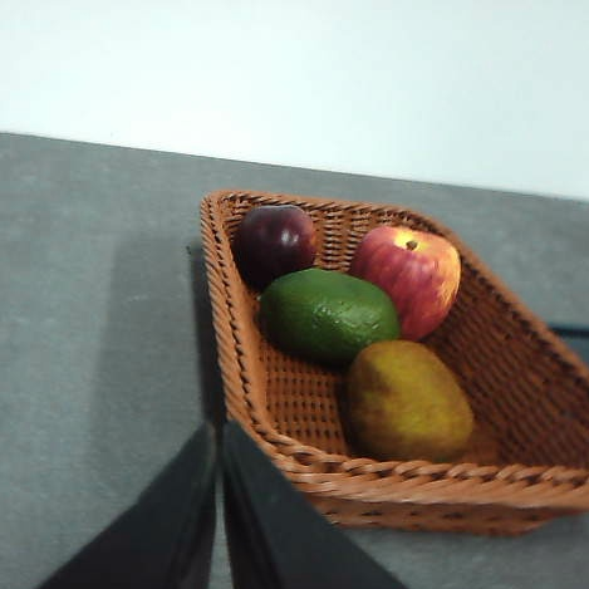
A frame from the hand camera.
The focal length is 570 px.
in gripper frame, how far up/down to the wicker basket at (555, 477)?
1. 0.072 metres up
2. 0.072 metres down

2

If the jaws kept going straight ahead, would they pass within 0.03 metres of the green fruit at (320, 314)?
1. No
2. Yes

1

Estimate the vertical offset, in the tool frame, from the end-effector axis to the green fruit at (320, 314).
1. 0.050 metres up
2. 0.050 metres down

2

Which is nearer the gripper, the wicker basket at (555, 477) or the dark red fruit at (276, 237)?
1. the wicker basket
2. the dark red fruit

1

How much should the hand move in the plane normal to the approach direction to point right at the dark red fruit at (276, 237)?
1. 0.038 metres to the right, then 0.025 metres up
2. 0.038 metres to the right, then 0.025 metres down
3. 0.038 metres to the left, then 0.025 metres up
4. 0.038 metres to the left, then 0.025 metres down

2

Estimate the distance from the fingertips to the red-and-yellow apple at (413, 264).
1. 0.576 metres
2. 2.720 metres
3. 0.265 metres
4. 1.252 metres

3

